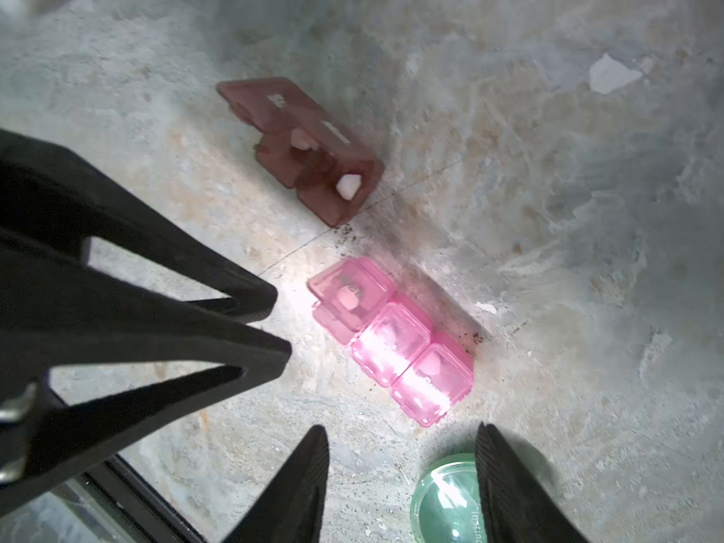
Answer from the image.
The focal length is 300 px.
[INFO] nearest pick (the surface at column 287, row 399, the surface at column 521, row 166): The surface at column 521, row 166.
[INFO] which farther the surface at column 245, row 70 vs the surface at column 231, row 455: The surface at column 231, row 455.
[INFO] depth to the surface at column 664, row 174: 4.8 inches.
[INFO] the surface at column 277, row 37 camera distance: 6.6 inches.
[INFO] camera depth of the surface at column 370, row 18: 5.9 inches.
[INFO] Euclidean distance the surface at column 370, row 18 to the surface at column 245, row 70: 3.0 inches.
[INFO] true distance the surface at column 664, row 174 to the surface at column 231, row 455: 12.1 inches.
